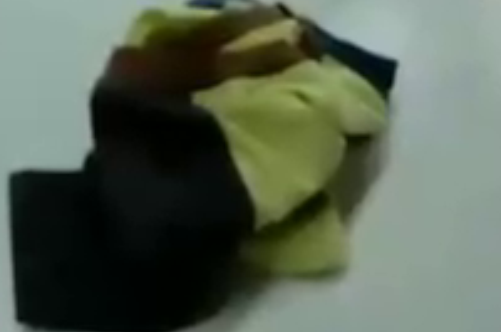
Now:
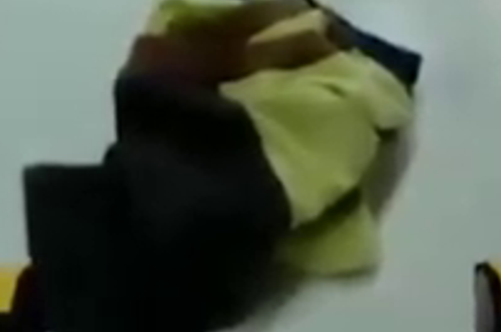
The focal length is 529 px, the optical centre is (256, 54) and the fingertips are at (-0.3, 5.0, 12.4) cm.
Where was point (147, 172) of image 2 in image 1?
[123, 177]
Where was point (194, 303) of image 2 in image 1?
[172, 300]
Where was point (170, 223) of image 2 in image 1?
[145, 225]
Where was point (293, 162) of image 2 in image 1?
[259, 166]
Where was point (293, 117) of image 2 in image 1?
[262, 124]
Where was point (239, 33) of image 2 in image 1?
[212, 43]
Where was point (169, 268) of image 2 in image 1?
[142, 268]
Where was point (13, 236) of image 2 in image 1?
out of view
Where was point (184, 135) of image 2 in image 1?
[157, 141]
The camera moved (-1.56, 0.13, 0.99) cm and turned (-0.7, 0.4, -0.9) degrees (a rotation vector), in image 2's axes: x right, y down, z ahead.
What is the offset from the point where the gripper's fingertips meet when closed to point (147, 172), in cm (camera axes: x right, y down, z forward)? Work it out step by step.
Match in image 1: (123, 177)
Lens distortion: too large to triangulate
Depth ≈ 20.9 cm
Right of the camera ≈ -4.5 cm
Down from the camera ≈ 4.8 cm
Offset = (right, down, depth) − fingertips = (-4.5, 4.8, 20.9) − (-0.3, 5.0, 12.4) = (-4.2, -0.2, 8.5) cm
Would closing now pinch that exact spot? no
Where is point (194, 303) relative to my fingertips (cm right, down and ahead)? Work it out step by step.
Match in image 1: (172, 300)
Lens distortion: too large to triangulate
Depth ≈ 19.3 cm
Right of the camera ≈ -2.5 cm
Down from the camera ≈ 9.9 cm
Offset = (right, down, depth) − fingertips = (-2.5, 9.9, 19.3) − (-0.3, 5.0, 12.4) = (-2.2, 4.9, 6.9) cm
Would closing now pinch that exact spot? no
